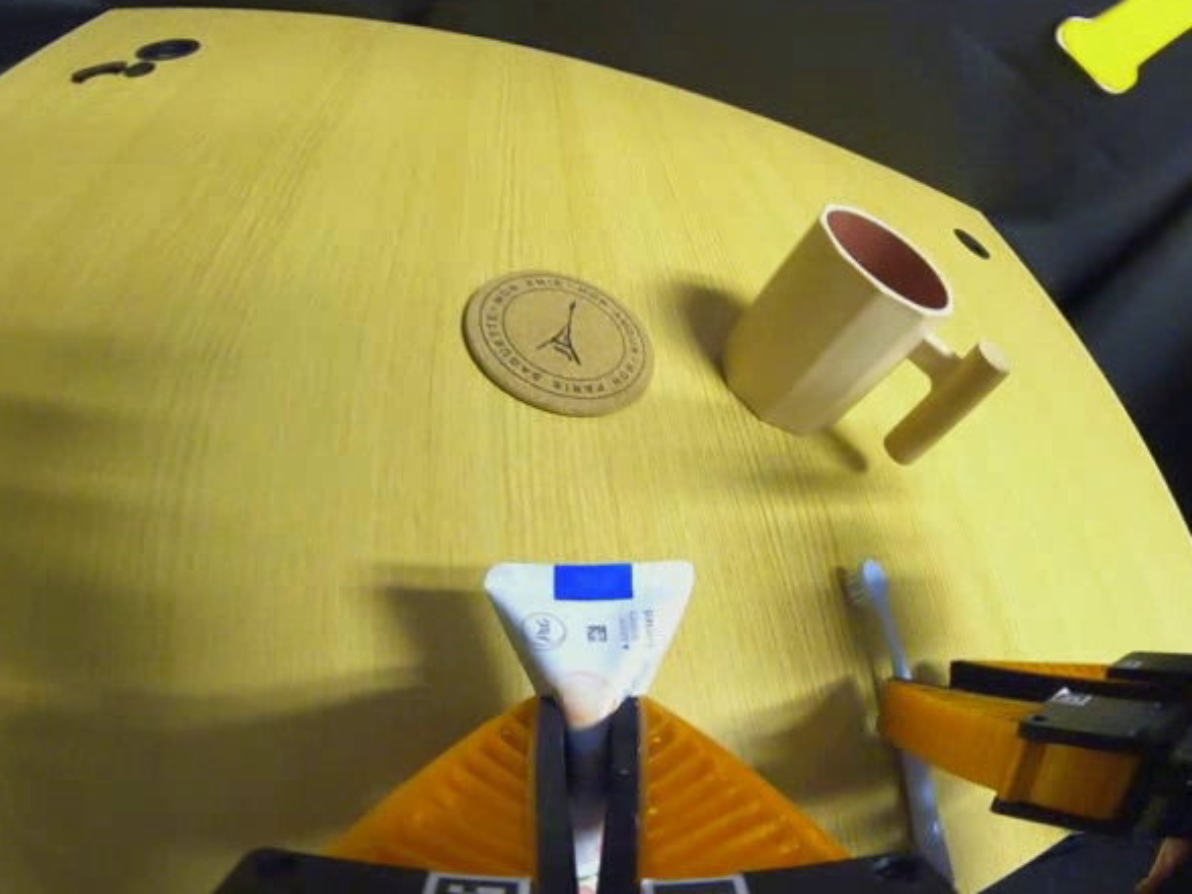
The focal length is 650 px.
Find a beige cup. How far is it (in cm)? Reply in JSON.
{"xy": [854, 299], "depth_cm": 25.0}
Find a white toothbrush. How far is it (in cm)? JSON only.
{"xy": [864, 582], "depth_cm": 26.0}
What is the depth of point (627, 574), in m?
0.146
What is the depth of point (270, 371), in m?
0.227
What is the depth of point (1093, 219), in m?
0.688
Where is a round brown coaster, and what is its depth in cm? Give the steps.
Location: (558, 339)
Endpoints: (465, 312), (650, 374)
Size in pixels = √((650 - 465)² + (374 - 312)²) = 195 px
Real size ≈ 9.0 cm
Distance from the camera = focal length · real size / size in pixels = 650 · 9.0 / 195 = 30.0 cm
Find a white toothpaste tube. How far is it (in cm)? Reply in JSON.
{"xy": [584, 613], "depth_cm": 13.9}
